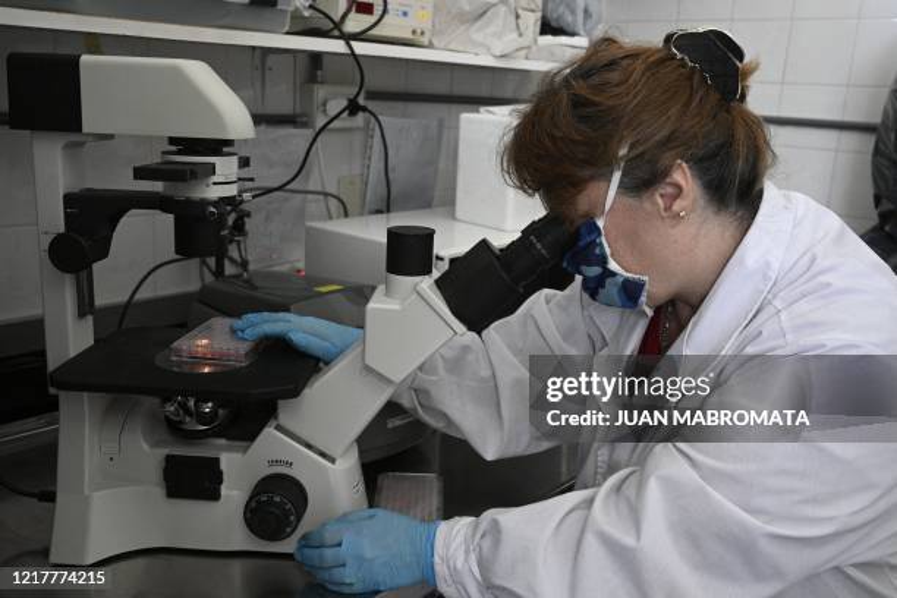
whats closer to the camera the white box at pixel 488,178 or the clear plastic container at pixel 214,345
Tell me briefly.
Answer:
That's the clear plastic container.
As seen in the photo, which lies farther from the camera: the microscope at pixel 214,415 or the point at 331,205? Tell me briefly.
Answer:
That's the point at 331,205.
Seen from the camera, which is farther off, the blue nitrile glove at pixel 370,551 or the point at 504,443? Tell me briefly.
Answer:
It would be the point at 504,443.
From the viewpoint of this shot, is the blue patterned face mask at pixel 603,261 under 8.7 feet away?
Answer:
Yes
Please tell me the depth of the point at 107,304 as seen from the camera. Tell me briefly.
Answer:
Approximately 5 feet.
